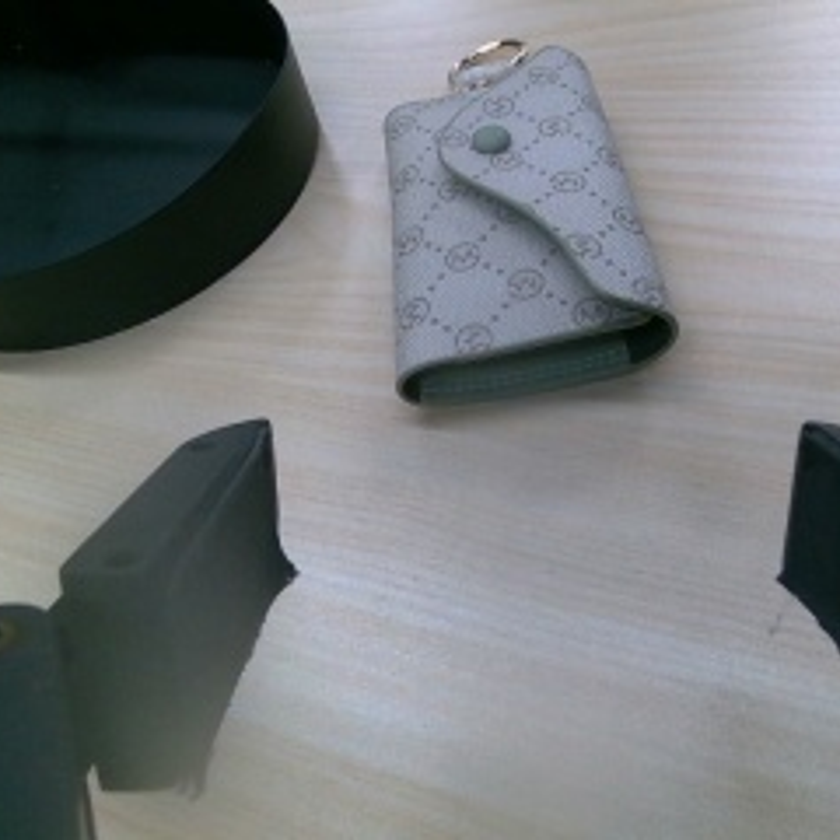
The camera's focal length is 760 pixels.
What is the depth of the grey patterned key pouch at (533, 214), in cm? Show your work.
Real span ≈ 5.9 cm
Edge pixels: (397, 237), (632, 198)
Span in pixels = √((632 - 397)² + (237 - 198)²) = 238 px
Depth = focal length × real span / span in pixels = 760 × 5.9 / 238 = 18.8 cm
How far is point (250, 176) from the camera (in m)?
0.22
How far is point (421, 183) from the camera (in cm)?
20.1
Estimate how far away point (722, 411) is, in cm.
17.2
